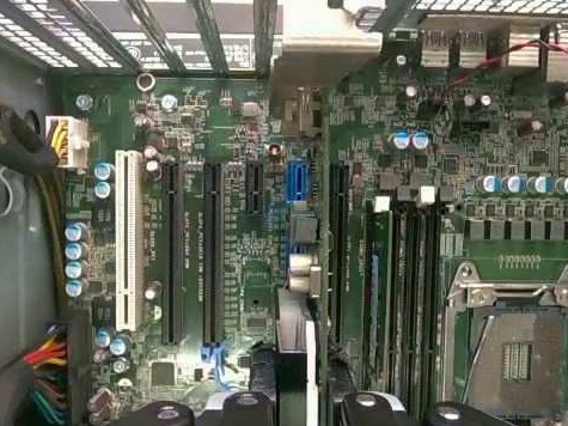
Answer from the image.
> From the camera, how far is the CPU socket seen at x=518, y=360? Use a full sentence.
The CPU socket seen at x=518, y=360 sits 9.7 in from the camera.
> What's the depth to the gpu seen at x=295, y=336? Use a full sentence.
Relative to the camera, the gpu seen at x=295, y=336 sits at a depth of 5.4 in.
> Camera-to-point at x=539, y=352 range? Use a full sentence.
The point at x=539, y=352 is at a depth of 9.6 in.
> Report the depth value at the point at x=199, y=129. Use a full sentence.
Judging by eye, the point at x=199, y=129 is 9.2 in from the camera.
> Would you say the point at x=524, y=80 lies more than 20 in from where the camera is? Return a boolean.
false
